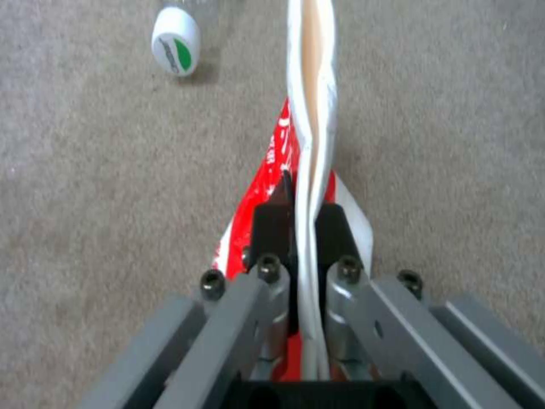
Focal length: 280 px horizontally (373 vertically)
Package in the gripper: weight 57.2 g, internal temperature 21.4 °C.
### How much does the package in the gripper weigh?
57.2 g

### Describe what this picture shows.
A grey and black gripper pinches a red and white package above a beige surface, with a clear bottle with a white cap lying near the top.

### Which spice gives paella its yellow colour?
Saffron

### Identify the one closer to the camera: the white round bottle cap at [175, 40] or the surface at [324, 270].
surface at [324, 270]

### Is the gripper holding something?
Yes, it is holding a thin red and white package between its fingers.

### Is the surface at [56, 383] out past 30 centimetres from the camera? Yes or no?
no

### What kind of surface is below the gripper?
It is a plain greyish-beige surface that looks like carpet.

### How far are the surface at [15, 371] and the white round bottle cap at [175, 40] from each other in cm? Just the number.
17.5

